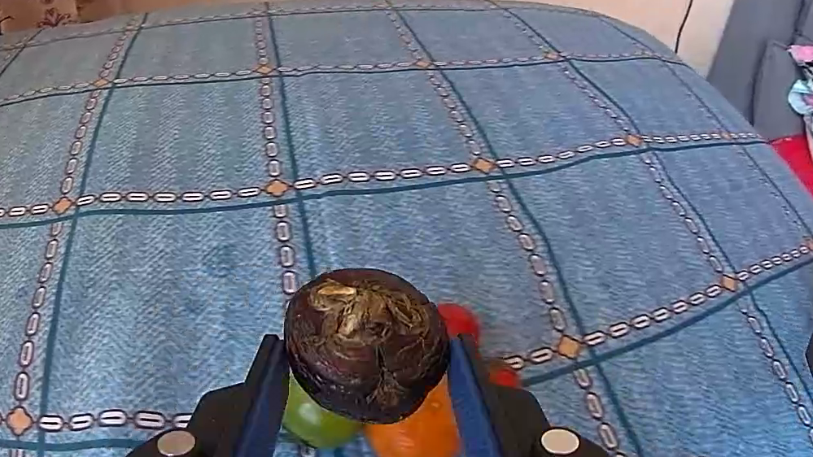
Looking at the picture, what's the actual width of the dark brown wrinkled fruit seen at <365, 337>? Reply in plain English. Probably around 4.0 cm.
Tell me the distance from the viewpoint to the dark brown wrinkled fruit seen at <365, 337>. Reply in plain English. Approximately 11.0 cm.
What's the camera's distance to the blue checked cloth seen at <67, 242>? Reply in plain English. 23.3 cm from the camera.
